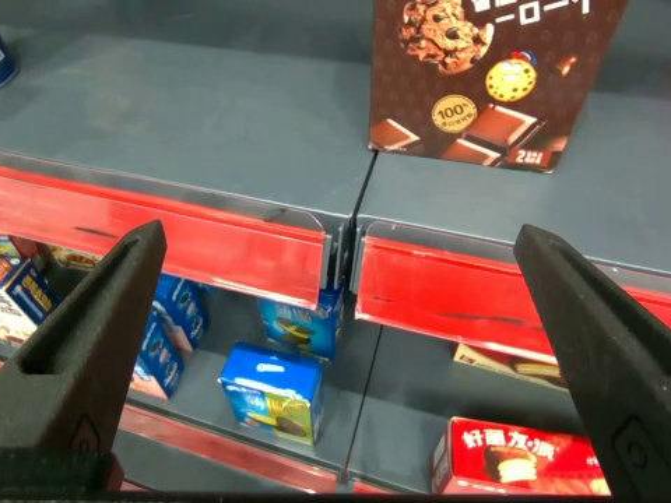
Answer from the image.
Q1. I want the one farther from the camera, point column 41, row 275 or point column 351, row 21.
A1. Looks like point column 41, row 275.

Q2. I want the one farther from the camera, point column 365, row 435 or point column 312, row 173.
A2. Looks like point column 365, row 435.

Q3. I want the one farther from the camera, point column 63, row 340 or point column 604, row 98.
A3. Looks like point column 604, row 98.

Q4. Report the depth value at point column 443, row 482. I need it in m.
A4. 0.441 m.

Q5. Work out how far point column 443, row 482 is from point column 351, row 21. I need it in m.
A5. approx 0.415 m

